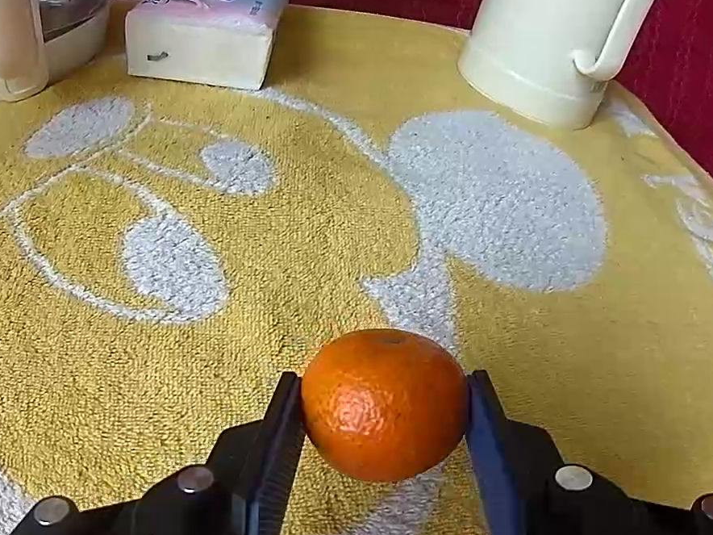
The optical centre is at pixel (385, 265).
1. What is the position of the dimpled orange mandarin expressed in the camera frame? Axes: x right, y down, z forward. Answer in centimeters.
0.0, 3.0, 9.9
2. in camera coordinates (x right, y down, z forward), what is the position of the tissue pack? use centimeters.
-10.4, -14.2, 25.4
